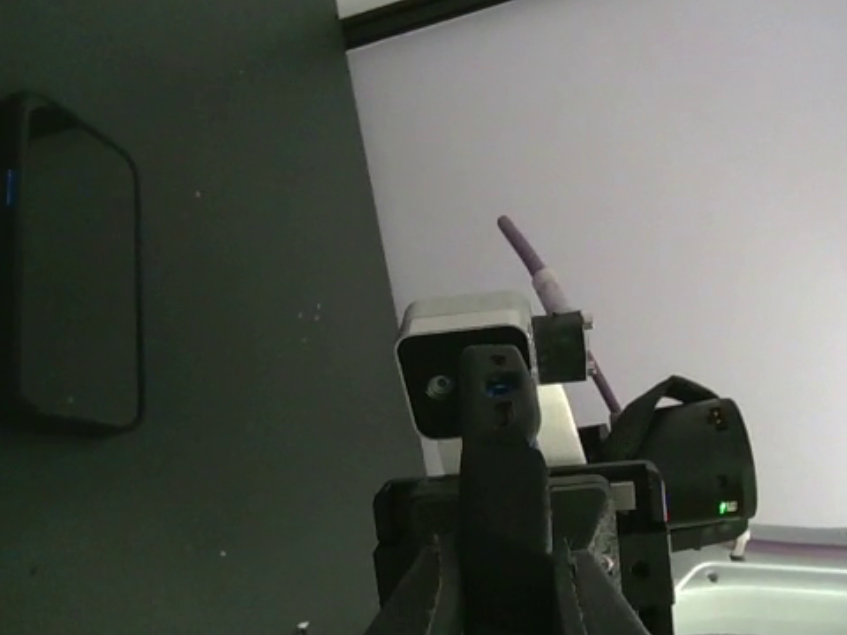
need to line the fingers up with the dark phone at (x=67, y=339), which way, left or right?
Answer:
left
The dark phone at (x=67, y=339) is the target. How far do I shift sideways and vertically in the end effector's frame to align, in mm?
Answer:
left 188, then down 53
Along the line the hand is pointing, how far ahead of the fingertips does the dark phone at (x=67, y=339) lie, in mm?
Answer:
189
